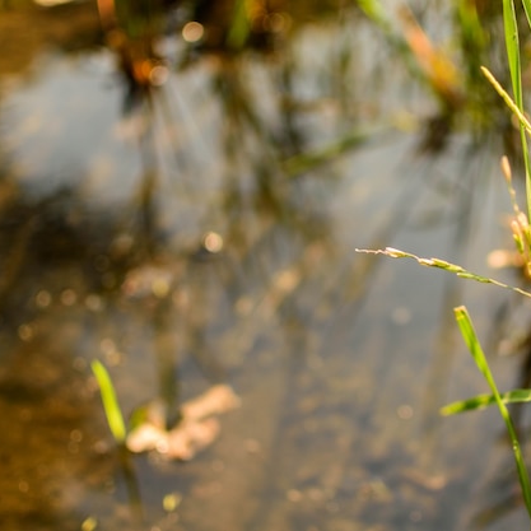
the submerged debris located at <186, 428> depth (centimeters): 84
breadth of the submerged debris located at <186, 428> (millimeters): 37
